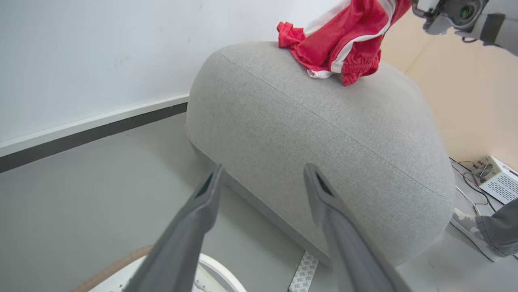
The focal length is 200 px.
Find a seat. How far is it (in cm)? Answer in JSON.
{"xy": [315, 142], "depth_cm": 32.4}
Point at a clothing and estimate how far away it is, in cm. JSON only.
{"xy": [344, 36], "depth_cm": 33.6}
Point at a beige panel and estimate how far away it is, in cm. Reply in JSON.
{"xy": [465, 101], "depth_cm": 115.0}
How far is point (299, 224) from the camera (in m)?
0.397
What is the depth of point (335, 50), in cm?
34.8
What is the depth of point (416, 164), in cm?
30.1
